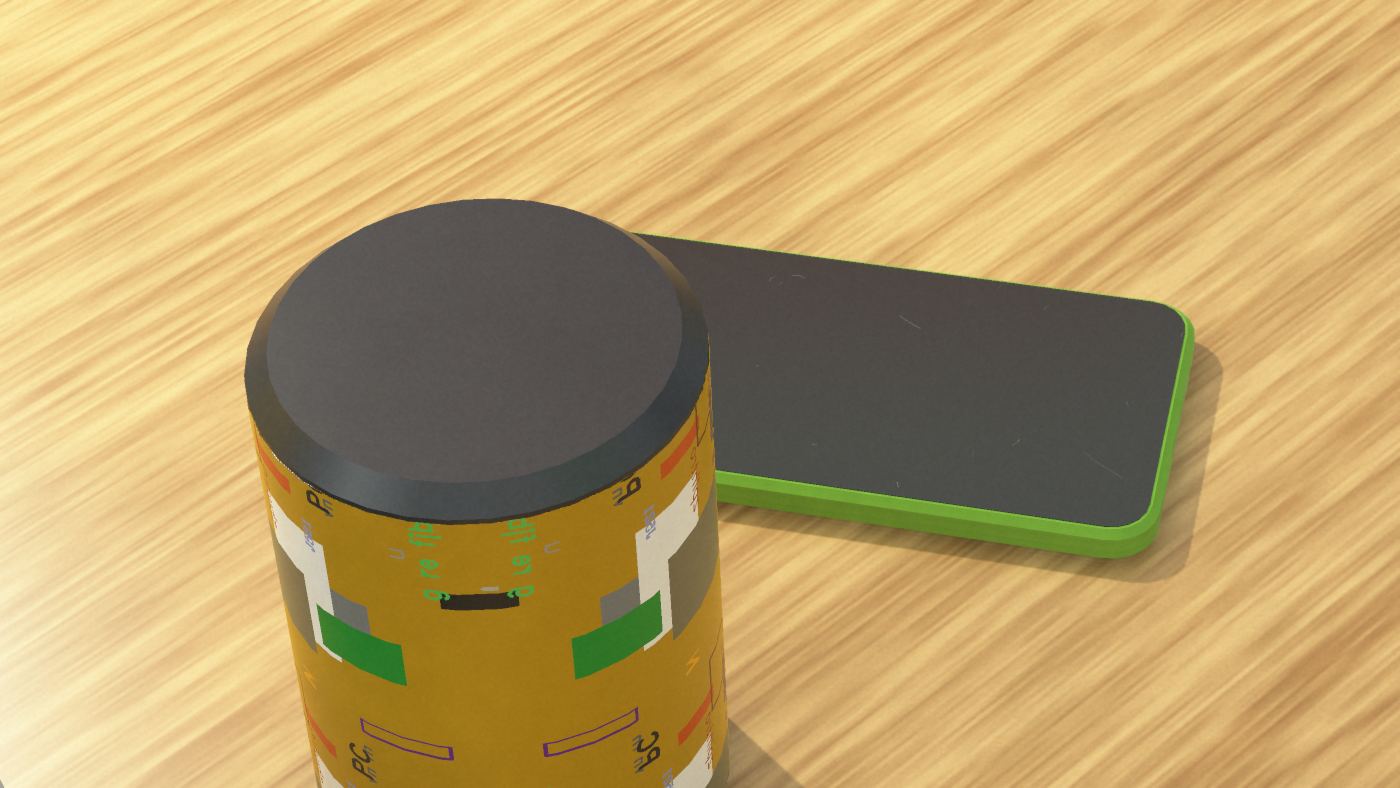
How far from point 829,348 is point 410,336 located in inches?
6.29

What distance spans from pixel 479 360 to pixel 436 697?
55 mm

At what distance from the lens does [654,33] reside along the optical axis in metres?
0.77

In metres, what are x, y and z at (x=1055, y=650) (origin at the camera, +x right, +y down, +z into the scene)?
(0.066, 0.048, 0.627)

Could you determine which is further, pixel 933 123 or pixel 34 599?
pixel 933 123

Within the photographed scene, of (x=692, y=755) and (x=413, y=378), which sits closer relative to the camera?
(x=413, y=378)

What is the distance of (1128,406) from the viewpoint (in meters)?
0.66

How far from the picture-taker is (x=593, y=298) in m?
0.54

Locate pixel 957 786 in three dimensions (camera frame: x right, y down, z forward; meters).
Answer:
(0.046, 0.070, 0.605)

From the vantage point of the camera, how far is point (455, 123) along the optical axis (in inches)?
29.35

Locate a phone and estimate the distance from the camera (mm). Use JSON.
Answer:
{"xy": [939, 398], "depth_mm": 665}

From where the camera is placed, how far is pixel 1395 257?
702 mm

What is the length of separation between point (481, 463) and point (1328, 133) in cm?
28.5

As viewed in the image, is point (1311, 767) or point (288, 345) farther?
point (1311, 767)

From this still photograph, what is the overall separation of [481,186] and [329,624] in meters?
0.21

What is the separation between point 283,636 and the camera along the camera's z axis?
0.64 m

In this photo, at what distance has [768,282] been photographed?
0.69 m

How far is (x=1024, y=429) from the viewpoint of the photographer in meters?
0.66
